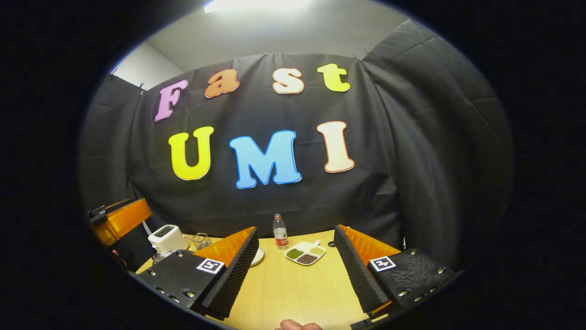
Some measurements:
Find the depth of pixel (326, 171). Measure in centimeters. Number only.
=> 75.4
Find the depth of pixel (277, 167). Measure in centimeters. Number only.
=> 73.9
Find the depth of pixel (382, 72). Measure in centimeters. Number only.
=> 62.0
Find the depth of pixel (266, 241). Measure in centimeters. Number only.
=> 71.6
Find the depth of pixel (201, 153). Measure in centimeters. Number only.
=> 66.9
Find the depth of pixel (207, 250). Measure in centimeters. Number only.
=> 8.3
